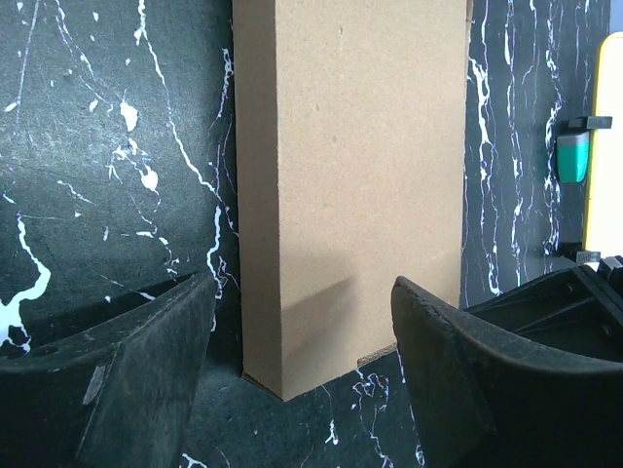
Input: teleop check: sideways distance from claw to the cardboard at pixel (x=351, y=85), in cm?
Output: Best guess: 2.0 cm to the right.
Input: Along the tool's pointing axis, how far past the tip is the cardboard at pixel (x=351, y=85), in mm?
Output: Roughly 62 mm ahead of the tips.
